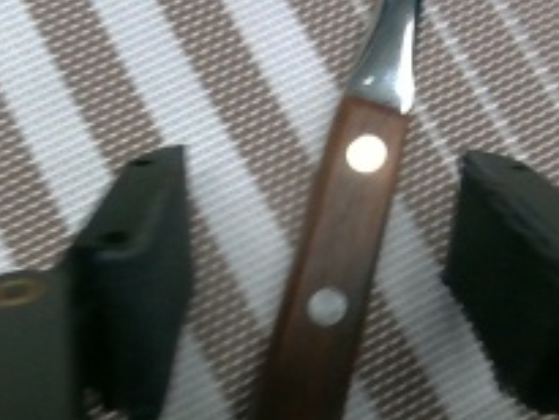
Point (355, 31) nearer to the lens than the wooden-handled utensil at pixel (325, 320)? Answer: no
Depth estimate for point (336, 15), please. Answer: 118 mm
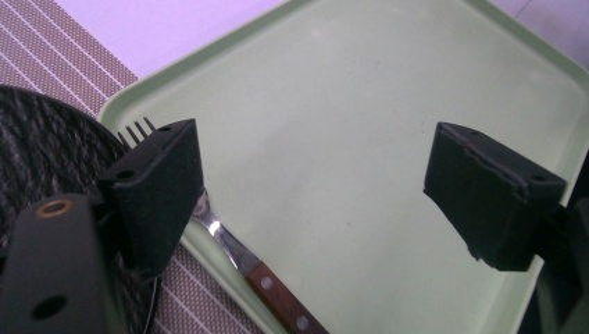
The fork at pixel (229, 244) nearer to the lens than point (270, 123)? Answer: yes
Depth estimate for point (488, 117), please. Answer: 257 mm
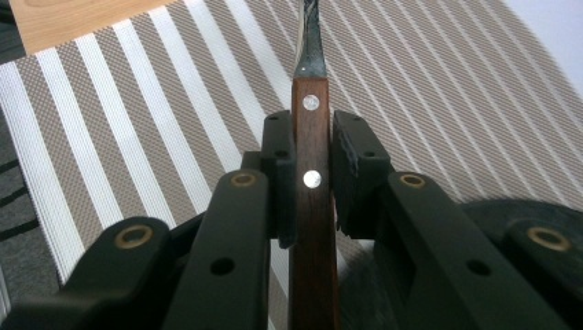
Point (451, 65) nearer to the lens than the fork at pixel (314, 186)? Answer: no
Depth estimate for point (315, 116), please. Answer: 107 mm
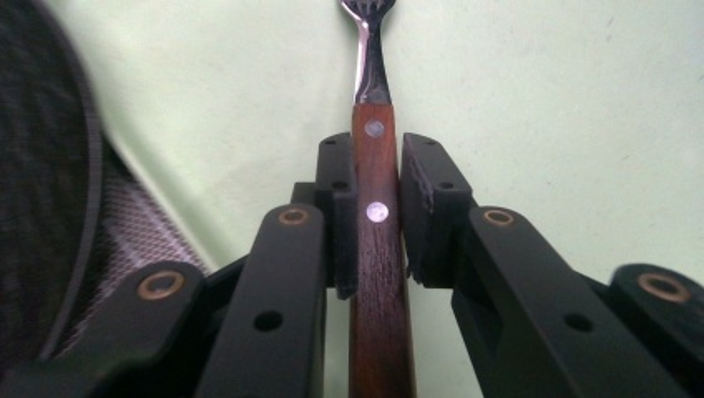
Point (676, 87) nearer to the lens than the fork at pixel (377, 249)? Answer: no
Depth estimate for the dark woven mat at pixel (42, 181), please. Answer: 108 mm
